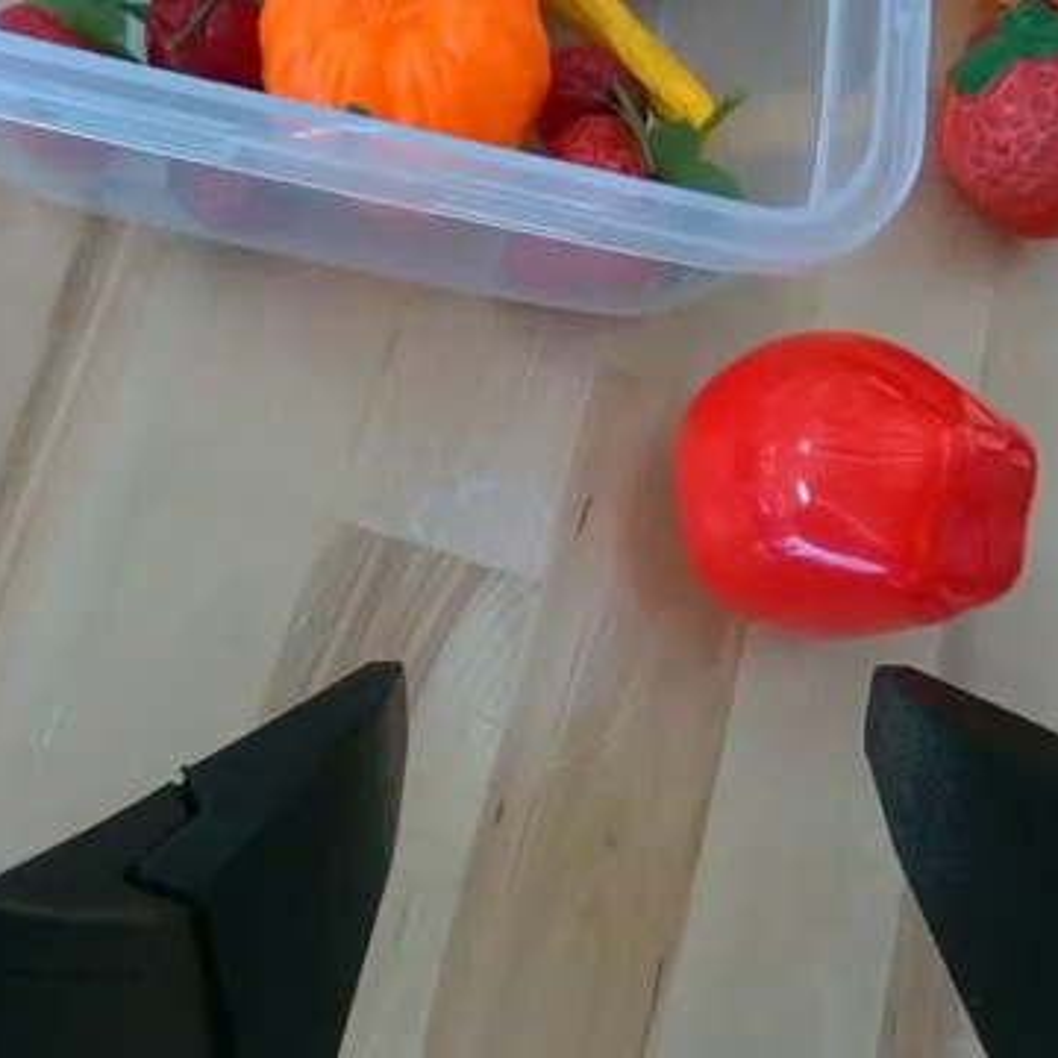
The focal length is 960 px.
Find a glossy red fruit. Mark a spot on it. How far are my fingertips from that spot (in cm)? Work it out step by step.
Where the fingertips would meet: at (643, 708), depth ≈ 11.0 cm
Glossy red fruit: at (856, 474), depth ≈ 15.3 cm
Ahead = object depth − fingertip depth = 15.3 − 11.0 = 4.3 cm
Right of the fingertips ≈ 3.8 cm
Down from the fingertips ≈ -3.0 cm
Total distance = √(ahead² + right² + down²) = √(4.3² + 3.8² + (-3.0)²) = 6.5 cm
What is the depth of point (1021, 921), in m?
0.078
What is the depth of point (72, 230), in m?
0.182
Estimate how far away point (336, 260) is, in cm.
18.9
